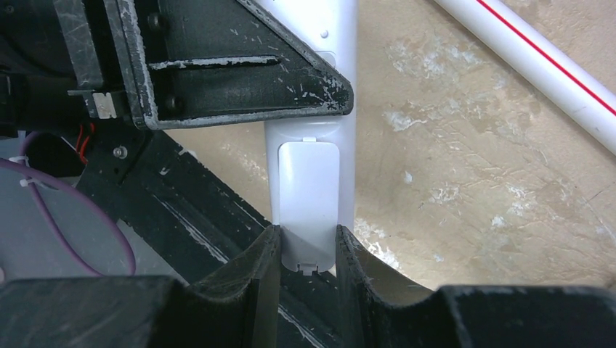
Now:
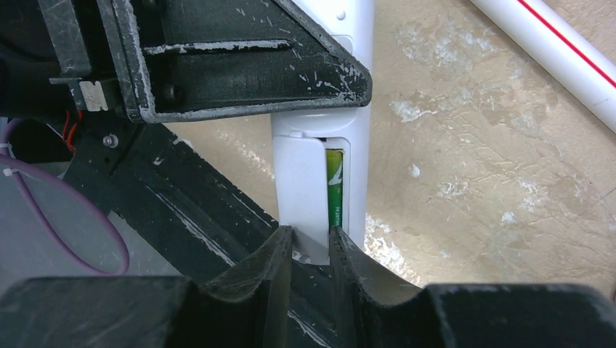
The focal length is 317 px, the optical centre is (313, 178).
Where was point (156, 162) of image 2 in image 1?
[162, 172]
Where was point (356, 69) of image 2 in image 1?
[338, 81]
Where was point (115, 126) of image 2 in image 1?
[125, 138]
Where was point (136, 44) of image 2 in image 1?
[142, 61]
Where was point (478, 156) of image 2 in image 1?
[467, 163]
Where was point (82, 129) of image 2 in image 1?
[94, 141]
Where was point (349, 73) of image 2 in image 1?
[332, 85]
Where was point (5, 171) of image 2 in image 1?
[21, 182]
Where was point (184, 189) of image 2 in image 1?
[188, 198]
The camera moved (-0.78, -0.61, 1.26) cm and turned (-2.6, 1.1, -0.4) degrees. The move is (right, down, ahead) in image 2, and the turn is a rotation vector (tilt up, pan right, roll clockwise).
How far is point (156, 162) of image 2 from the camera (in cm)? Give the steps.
Same point in image 1: (162, 172)
Lens distortion: small
Corrected for the turn = (162, 172) rotated by (2.6, -1.1, 0.4) degrees = (154, 156)
Disparity in y = 156 - 162 = -6 px, too small to triangulate
Depth by eye ≈ 30.4 cm
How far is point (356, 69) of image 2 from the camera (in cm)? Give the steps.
Same point in image 1: (338, 81)
Lens distortion: small
Corrected for the turn = (338, 81) rotated by (2.6, -1.1, 0.4) degrees = (333, 65)
Disparity in x = 333 - 356 = -23 px
Pixels from centre = 333 - 313 = 20 px
Depth = (focal length × move right - pixels from centre × move ahead) / disparity = (317 × (-0.78) - 20 × 1.26) / (-23) = (-247.26 - 25.2) / (-23) = -272.46 / (-23) = 11.8 cm
